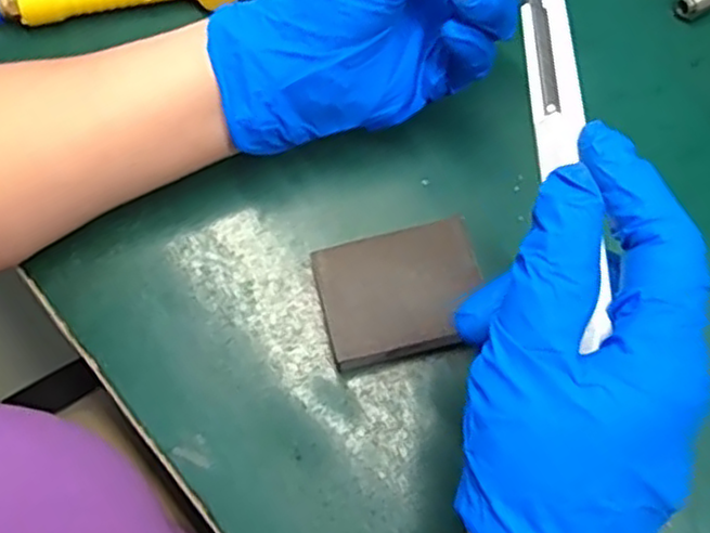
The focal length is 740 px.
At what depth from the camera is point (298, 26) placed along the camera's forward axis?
11.38 inches

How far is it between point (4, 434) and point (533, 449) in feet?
0.61

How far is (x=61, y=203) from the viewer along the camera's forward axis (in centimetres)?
31.4

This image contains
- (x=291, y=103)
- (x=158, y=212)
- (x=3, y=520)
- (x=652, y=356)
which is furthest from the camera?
(x=158, y=212)

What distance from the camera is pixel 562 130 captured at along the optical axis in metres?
0.23

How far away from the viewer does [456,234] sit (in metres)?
0.32

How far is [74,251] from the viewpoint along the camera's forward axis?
345 millimetres

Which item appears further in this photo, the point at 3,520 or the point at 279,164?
the point at 279,164

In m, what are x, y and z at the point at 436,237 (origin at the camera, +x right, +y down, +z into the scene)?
(0.035, -0.013, 0.319)

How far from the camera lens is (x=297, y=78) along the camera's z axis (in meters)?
0.30

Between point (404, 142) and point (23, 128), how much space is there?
0.558ft

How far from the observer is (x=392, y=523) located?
30.8cm

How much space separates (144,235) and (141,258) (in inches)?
0.44

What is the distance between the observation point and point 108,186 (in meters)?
0.32

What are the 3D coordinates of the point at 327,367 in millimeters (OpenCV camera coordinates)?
(-12, 44, 328)

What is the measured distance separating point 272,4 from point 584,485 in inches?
8.35

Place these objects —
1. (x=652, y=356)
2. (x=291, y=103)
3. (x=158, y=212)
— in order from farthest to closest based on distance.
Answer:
(x=158, y=212)
(x=291, y=103)
(x=652, y=356)

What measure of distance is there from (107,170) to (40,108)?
0.04 m

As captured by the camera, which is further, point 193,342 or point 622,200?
point 193,342

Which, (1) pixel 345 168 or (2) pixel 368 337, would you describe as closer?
(2) pixel 368 337

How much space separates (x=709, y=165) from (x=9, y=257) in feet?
1.08

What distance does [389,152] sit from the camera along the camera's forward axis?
36.1 centimetres

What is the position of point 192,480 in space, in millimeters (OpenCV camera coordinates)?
(-67, 87, 314)
